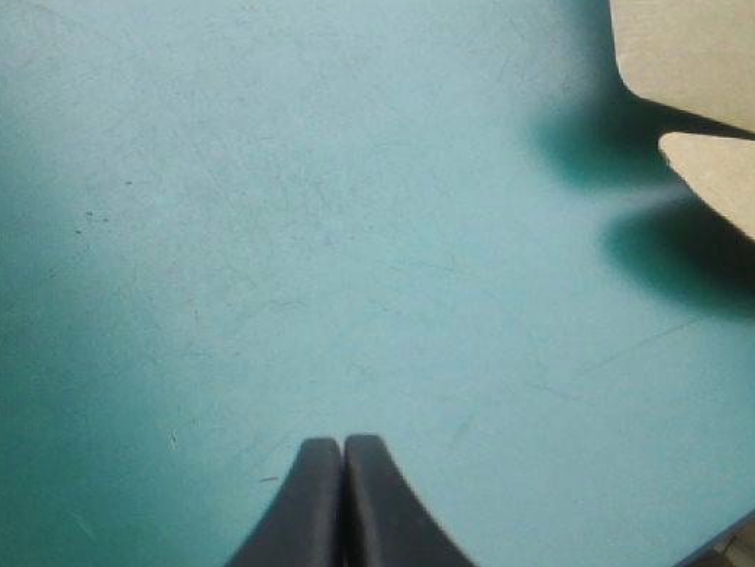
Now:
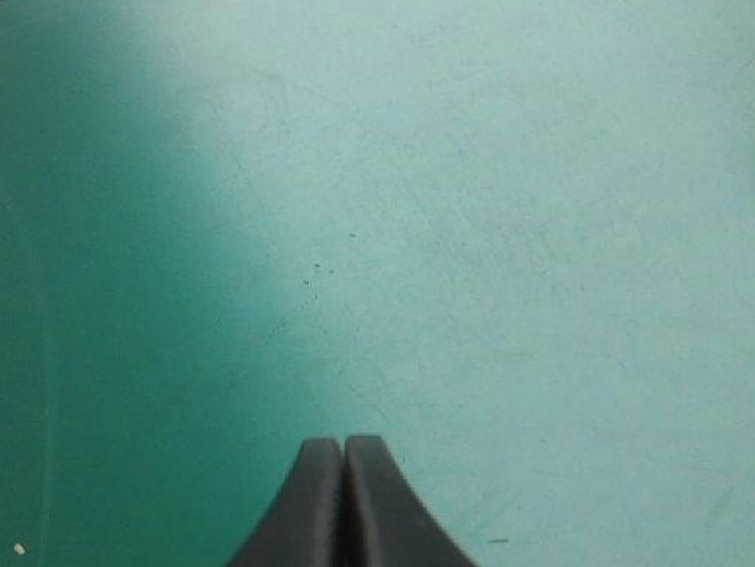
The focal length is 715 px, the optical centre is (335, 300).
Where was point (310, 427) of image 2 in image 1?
[83, 383]
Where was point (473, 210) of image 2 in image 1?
[252, 160]
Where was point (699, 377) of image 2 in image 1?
[449, 318]
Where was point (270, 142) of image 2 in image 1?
[36, 80]
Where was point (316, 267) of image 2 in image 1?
[89, 216]
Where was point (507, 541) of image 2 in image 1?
[277, 478]
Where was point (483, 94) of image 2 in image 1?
[264, 43]
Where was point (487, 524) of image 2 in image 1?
[259, 464]
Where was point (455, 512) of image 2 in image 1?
[229, 456]
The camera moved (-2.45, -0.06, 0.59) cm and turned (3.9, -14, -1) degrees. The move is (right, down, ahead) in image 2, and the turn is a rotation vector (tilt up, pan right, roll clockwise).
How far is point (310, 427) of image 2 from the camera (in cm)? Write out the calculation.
In image 1: (83, 383)
Lens distortion: small
Without the rotation = (83, 383) rotated by (-3.9, 14, 1) degrees = (264, 424)
Disparity in x = 264 − 310 = -46 px
Pixels from centre = 264 − 335 = -71 px
Depth = (focal length × move right − pixels from centre × move ahead) ÷ disparity = (715 × (-2.45) − (-71) × 0.59) ÷ (-46) = (-1751.75 − (-41.89)) ÷ (-46) = -1709.86 ÷ (-46) = 37.2 cm
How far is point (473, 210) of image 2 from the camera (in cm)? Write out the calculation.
In image 1: (252, 160)
Lens distortion: small
Without the rotation = (252, 160) rotated by (-3.9, 14, 1) degrees = (430, 210)
Disparity in x = 430 − 473 = -43 px
Pixels from centre = 430 − 335 = 95 px
Depth = (focal length × move right − pixels from centre × move ahead) ÷ disparity = (715 × (-2.45) − 95 × 0.59) ÷ (-43) = (-1751.75 − 56.05) ÷ (-43) = -1807.8 ÷ (-43) = 42.0 cm
